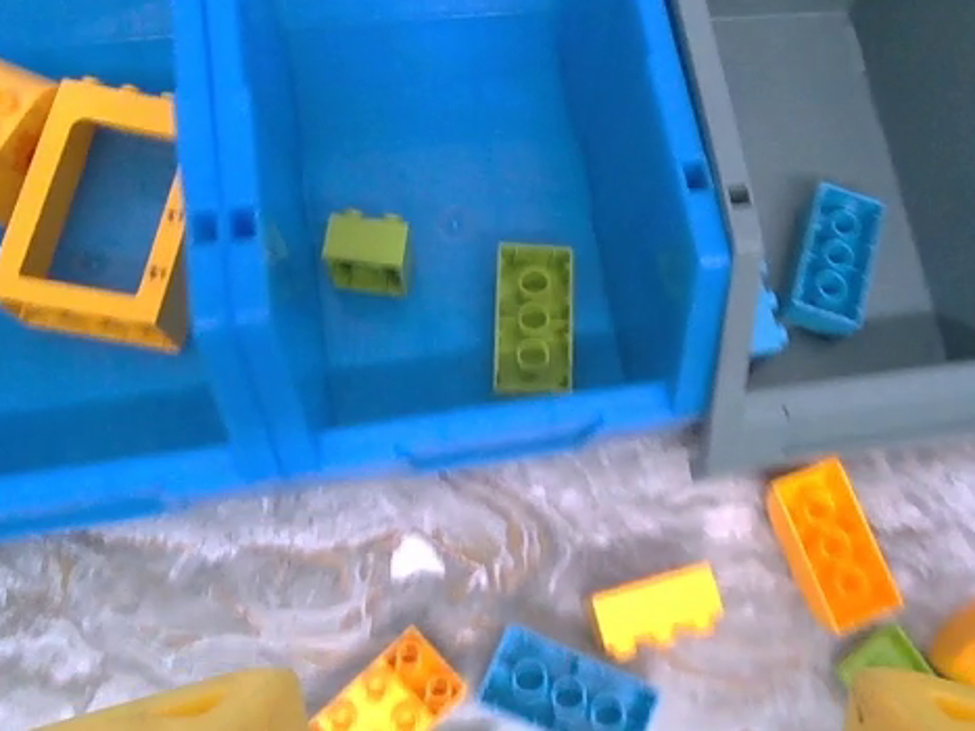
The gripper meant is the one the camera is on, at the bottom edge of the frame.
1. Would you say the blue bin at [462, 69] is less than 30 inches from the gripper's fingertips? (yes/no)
Yes.
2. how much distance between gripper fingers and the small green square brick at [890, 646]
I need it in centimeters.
28.5 centimeters.
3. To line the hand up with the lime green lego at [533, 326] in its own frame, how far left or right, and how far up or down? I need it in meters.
Left 0.017 meters / down 0.046 meters.
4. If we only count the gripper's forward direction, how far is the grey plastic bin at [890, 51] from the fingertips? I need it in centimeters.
36.6 centimeters.
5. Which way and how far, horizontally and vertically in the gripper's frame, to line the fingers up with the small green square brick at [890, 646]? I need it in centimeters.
Right 13.1 centimeters / down 16.3 centimeters.
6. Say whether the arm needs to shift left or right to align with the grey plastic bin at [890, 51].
Right.
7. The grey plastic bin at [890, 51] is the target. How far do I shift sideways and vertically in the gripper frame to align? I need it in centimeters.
Right 15.4 centimeters / up 5.7 centimeters.
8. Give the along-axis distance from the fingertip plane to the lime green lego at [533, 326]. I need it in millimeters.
256 millimeters.
